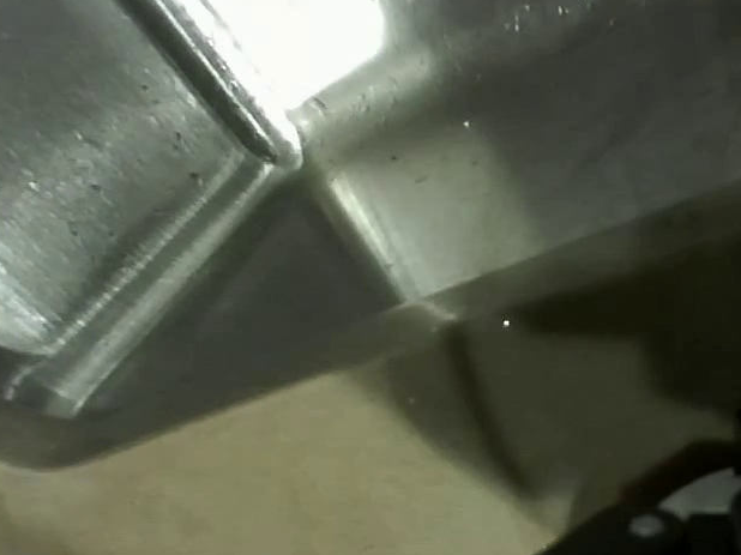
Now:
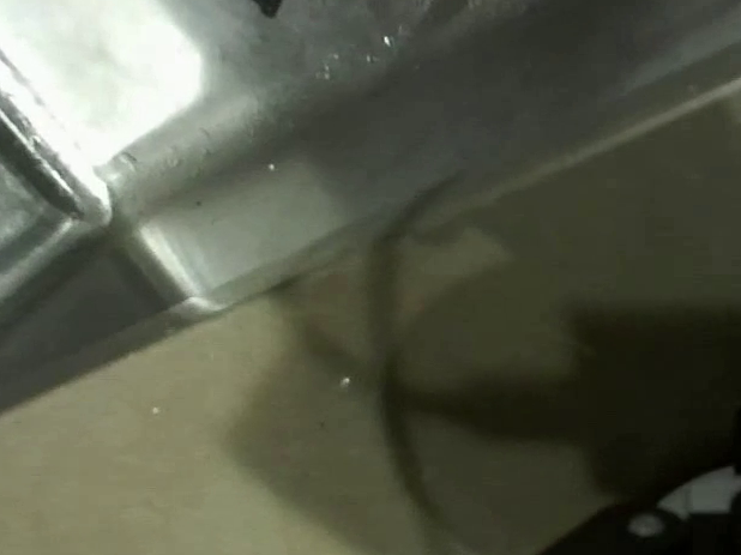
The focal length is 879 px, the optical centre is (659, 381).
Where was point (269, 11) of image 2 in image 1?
out of view
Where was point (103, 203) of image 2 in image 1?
[294, 147]
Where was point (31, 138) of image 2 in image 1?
[230, 82]
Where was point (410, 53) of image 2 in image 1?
[604, 6]
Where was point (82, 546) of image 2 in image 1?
[326, 510]
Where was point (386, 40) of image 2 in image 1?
out of view
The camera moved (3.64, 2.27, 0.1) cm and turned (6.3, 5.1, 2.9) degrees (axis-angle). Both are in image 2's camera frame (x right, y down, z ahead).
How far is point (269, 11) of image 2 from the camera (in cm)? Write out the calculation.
Match in image 1: out of view, so can't triangulate
Depth by eye: about 24.0 cm
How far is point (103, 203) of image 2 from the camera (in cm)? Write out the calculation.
Match in image 1: (294, 147)
Lens distortion: small
Without the rotation = (294, 147) rotated by (-6.3, -5.1, -2.9) degrees = (199, 261)
Shift in x = 199 - 103 = 96 px
Pixels from centre = 199 - 659 = -460 px
Depth = (focal length * move right - pixels from centre * move ahead) / shift = (879 * 3.64 - (-460) * 0.1) / 96 = (3199.56 - (-46)) / 96 = 3245.56 / 96 = 33.8 cm
